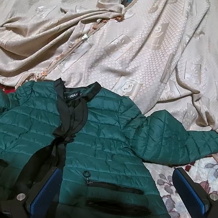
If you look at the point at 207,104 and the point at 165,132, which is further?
the point at 207,104

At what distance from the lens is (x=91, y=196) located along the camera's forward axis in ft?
0.572

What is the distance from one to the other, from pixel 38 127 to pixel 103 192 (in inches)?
10.07

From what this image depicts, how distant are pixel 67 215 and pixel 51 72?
1.566 ft

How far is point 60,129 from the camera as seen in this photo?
35.3cm

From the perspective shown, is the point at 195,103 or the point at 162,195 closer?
the point at 162,195

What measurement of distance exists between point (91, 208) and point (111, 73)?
478 millimetres

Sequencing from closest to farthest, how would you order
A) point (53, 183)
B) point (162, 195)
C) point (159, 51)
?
point (53, 183) → point (162, 195) → point (159, 51)

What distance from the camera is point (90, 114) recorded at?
1.369ft

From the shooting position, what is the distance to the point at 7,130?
266 millimetres

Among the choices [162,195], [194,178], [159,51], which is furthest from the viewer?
[159,51]

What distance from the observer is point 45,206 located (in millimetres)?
64

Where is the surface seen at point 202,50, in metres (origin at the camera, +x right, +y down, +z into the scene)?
(0.510, -0.361, 0.552)

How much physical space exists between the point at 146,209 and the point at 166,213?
4.5cm

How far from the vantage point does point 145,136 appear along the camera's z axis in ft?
1.208

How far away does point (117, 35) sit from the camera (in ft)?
1.691

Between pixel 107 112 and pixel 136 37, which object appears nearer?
pixel 107 112

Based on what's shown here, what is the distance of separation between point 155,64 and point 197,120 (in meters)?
0.331

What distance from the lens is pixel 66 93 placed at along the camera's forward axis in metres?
0.442

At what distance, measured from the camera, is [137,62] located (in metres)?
0.526

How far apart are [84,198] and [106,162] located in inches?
4.30

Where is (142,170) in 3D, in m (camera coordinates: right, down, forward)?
(0.078, 0.141, 0.274)

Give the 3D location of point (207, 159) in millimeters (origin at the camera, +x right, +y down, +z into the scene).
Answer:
(346, 161, 336)
